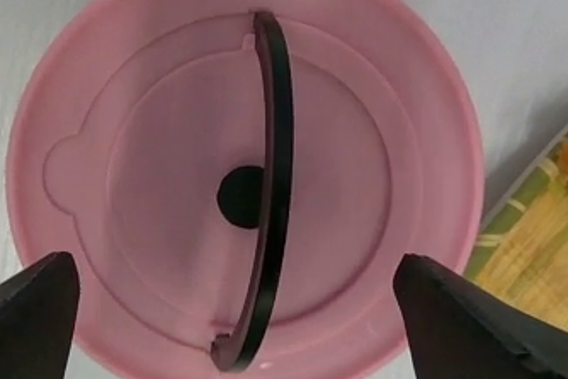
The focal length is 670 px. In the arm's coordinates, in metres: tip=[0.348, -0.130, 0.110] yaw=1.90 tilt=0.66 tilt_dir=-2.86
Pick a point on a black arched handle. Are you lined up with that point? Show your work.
Black arched handle: at (235, 349)
Where the gripper would land if it went straight down: (242, 275)
Offset right in the picture ≈ -0.002 m
Offset up in the picture ≈ -0.014 m
Picture right, in the arm's axes = (cos(yaw), sin(yaw)) = (cos(1.90), sin(1.90)) = (-0.323, 0.946)
Picture up, in the arm's axes = (-sin(yaw), cos(yaw)) = (-0.946, -0.323)
Move = offset right · picture right + offset up · picture up = -0.002 · (-0.323, 0.946) + (-0.014) · (-0.946, -0.323) = (0.014, 0.003) m
Goal = tip + move = (0.348, -0.130) + (0.014, 0.003) = (0.362, -0.127) m
Distance to move = √(0.014² + 0.003²) = 0.014 m
Lined up (within 0.02 m)? 0.014 < 0.02, so yes
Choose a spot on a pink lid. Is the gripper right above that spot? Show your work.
Pink lid: at (140, 111)
Where the gripper would land if it went straight down: (242, 275)
Offset right in the picture ≈ -0.026 m
Offset up in the picture ≈ 0.034 m
Picture right, in the arm's axes = (cos(yaw), sin(yaw)) = (cos(1.90), sin(1.90)) = (-0.323, 0.946)
Picture up, in the arm's axes = (-sin(yaw), cos(yaw)) = (-0.946, -0.323)
Move = offset right · picture right + offset up · picture up = -0.026 · (-0.323, 0.946) + 0.034 · (-0.946, -0.323) = (-0.024, -0.036) m
Goal = tip + move = (0.348, -0.130) + (-0.024, -0.036) = (0.324, -0.166) m
Distance to move = √((-0.024)² + (-0.036)²) = 0.043 m
Lined up (within 0.02 m)? 0.043 ≥ 0.02, so no
